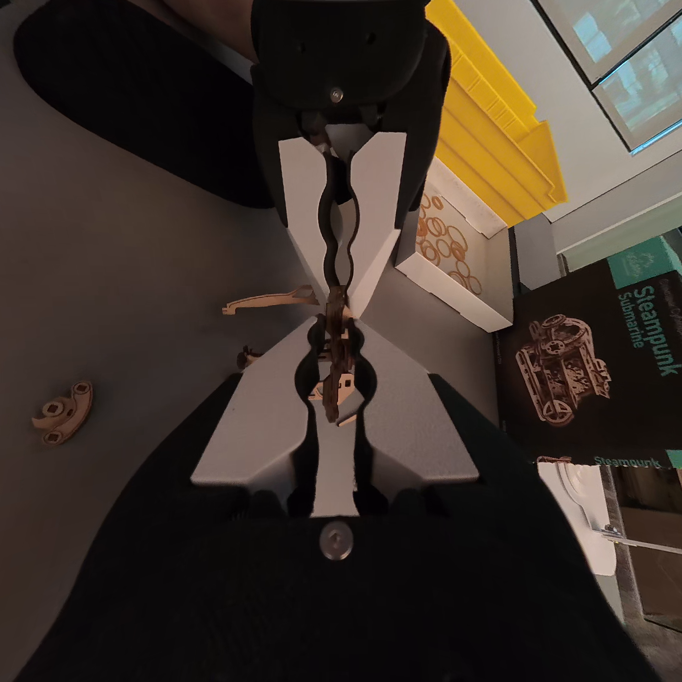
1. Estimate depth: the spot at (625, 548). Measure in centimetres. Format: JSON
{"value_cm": 184.1}
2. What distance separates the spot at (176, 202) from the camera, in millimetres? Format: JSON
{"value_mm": 210}
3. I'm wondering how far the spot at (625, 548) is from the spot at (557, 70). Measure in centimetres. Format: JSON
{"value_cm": 325.5}
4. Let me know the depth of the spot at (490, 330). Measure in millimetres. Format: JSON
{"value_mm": 375}
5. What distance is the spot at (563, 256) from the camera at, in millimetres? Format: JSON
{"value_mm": 2936}
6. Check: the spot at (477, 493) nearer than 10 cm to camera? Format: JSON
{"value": true}
